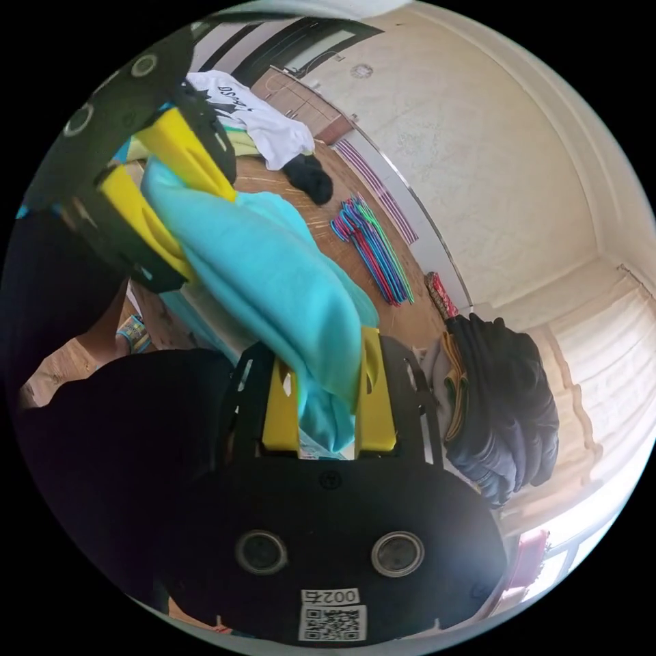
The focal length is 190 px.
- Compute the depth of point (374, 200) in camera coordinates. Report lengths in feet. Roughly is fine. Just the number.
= 6
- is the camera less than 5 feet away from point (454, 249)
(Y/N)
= N
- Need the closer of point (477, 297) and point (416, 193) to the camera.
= point (416, 193)
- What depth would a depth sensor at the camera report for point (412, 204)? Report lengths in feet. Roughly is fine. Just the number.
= 6
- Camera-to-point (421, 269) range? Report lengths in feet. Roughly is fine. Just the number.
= 7
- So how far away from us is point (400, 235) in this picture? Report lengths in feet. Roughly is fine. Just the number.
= 6
